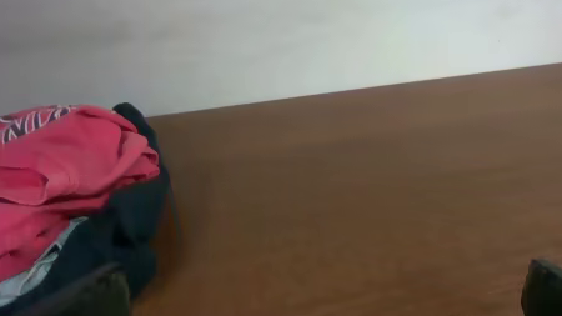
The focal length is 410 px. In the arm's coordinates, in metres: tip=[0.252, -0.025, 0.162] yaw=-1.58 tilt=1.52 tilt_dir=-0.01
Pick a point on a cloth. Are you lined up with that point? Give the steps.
Cloth: pixel (8, 192)
Spot straight below the gripper: below the picture
Gap right in the picture ≈ -0.213 m
Gap up in the picture ≈ 0.145 m
Picture right, in the arm's axes = (cos(yaw), sin(yaw)) = (cos(-1.58), sin(-1.58)) = (-0.009, -1.000)
Picture up, in the arm's axes = (-sin(yaw), cos(yaw)) = (1.000, -0.009)
Move = gap right × picture right + gap up × picture up = -0.213 × (-0.009, -1.000) + 0.145 × (1.000, -0.009) = (0.147, 0.212) m
Target = tip + move = (0.252, -0.025) + (0.147, 0.212) = (0.399, 0.187) m
Length of the move = √(0.147² + 0.212²) = 0.258 m
Lined up (within 0.02 m)? 0.258 ≥ 0.02, so no
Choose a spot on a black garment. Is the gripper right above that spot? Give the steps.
Black garment: pixel (110, 239)
Spot straight below the gripper: below the picture
Gap right in the picture ≈ -0.156 m
Gap up in the picture ≈ 0.143 m
Picture right, in the arm's axes = (cos(yaw), sin(yaw)) = (cos(-1.58), sin(-1.58)) = (-0.009, -1.000)
Picture up, in the arm's axes = (-sin(yaw), cos(yaw)) = (1.000, -0.009)
Move = gap right × picture right + gap up × picture up = -0.156 × (-0.009, -1.000) + 0.143 × (1.000, -0.009) = (0.144, 0.155) m
Target = tip + move = (0.252, -0.025) + (0.144, 0.155) = (0.396, 0.130) m
Length of the move = √(0.144² + 0.155²) = 0.212 m
Lined up (within 0.02 m)? 0.212 ≥ 0.02, so no
